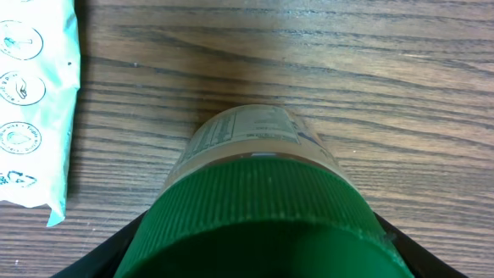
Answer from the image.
1. i need the depth for the green-lidded jar
(Unit: centimeters)
about 5.4 centimetres
2. Tool tip moves 4.8 centimetres along its heading. Still short of the Pantree snack bag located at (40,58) afterwards? Return a boolean.
false
3. Measure the sideways offset of the Pantree snack bag from the jaws. (Unit: centimeters)
left 8.0 centimetres
4. how much do we translate the arm in the plane perpendicular to the gripper's axis to target the green-lidded jar
(Unit: centimeters)
left 0.1 centimetres, then up 3.3 centimetres
5. Tell me whether the Pantree snack bag is above or below the gripper axis in the wrist view, and how far. (Unit: centimeters)
up 5.3 centimetres
